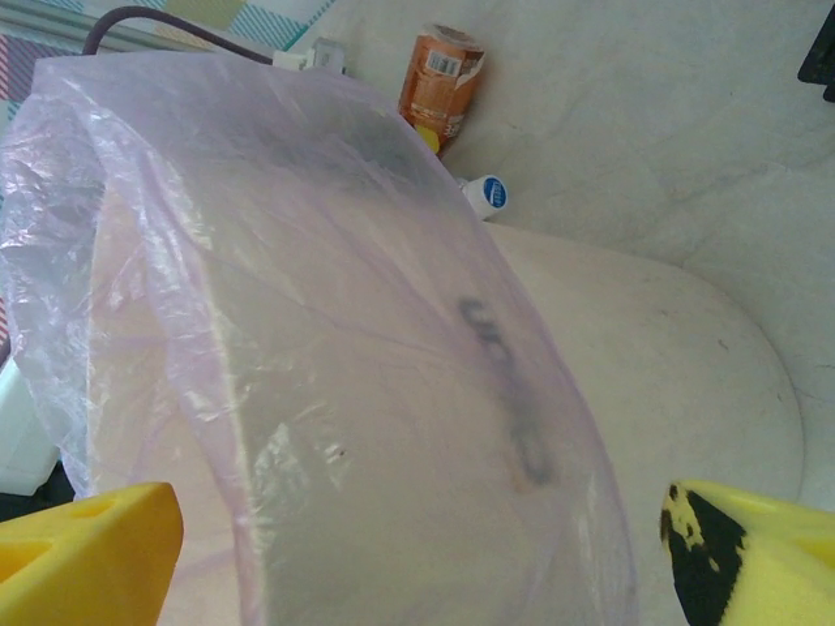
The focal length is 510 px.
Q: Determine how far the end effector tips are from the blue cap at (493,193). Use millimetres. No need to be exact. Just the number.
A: 341
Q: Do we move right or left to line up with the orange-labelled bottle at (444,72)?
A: right
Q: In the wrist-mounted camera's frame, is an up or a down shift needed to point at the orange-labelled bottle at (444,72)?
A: up
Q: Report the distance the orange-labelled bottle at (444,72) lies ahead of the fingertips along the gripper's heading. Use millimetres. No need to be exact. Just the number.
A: 394
